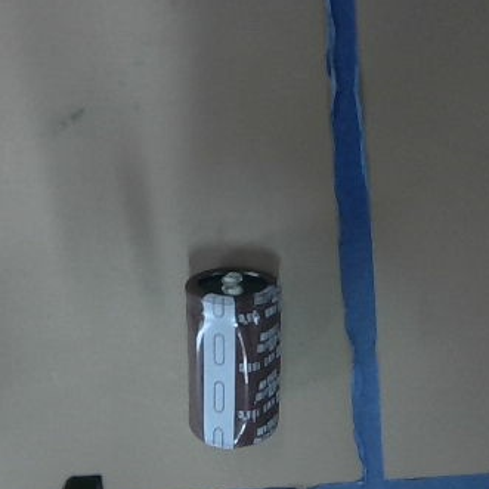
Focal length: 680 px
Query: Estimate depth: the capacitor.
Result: 206 millimeters
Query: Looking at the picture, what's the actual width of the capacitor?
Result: 29 millimeters
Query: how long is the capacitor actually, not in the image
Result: 56 millimeters
